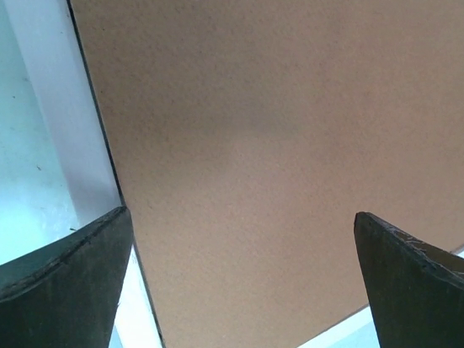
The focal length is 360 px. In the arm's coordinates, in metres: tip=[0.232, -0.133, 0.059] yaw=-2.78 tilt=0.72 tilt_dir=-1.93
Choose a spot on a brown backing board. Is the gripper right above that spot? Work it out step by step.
Brown backing board: pixel (314, 99)
Going straight down, the gripper lands at: (207, 188)
Gap right in the image: about 0.064 m
Gap up in the image: about 0.040 m
Image right, in the arm's axes = (cos(yaw), sin(yaw)) = (cos(-2.78), sin(-2.78)) = (-0.935, -0.354)
Image up, in the arm's axes = (-sin(yaw), cos(yaw)) = (0.354, -0.935)
Move = gap right * image right + gap up * image up = 0.064 * (-0.935, -0.354) + 0.040 * (0.354, -0.935) = (-0.046, -0.060) m
Goal = tip + move = (0.232, -0.133) + (-0.046, -0.060) = (0.186, -0.193) m
Length of the move = sqrt((-0.046)^2 + (-0.060)^2) = 0.076 m
Lined up (within 0.02 m)? 0.076 >= 0.02, so no
